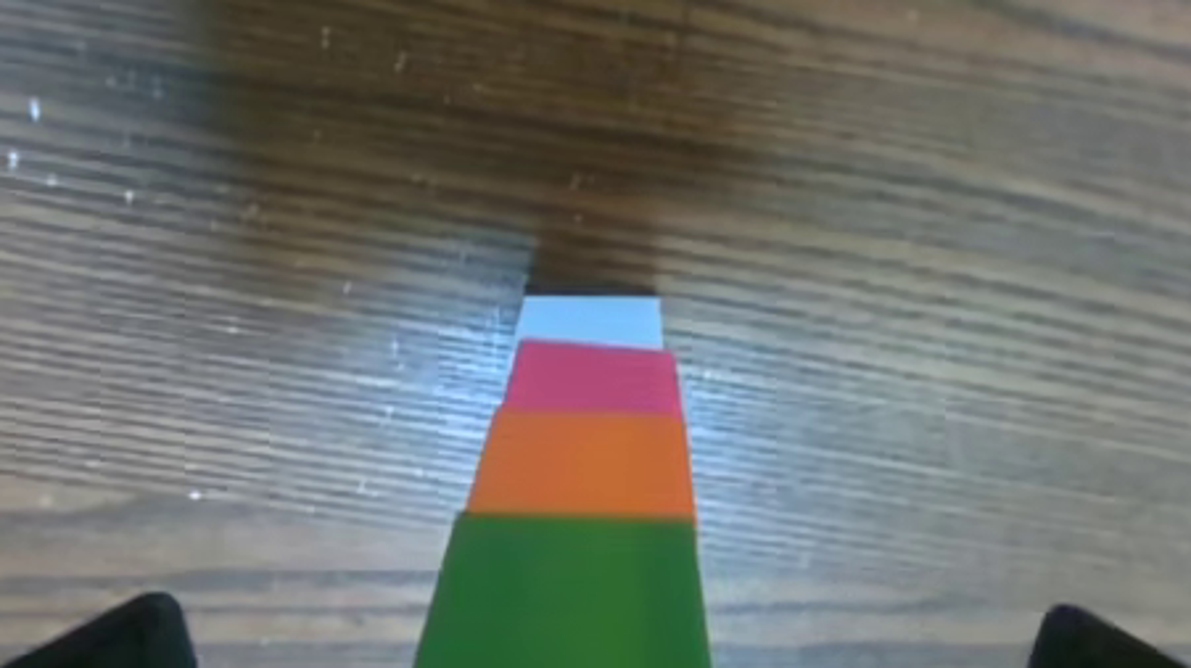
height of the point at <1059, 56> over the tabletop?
roughly 0.0 cm
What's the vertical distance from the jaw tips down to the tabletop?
roughly 7.8 cm
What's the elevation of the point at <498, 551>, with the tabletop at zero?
roughly 8.3 cm
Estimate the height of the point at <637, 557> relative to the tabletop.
roughly 8.3 cm
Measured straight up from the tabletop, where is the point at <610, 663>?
roughly 9.8 cm
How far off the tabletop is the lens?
roughly 15.5 cm
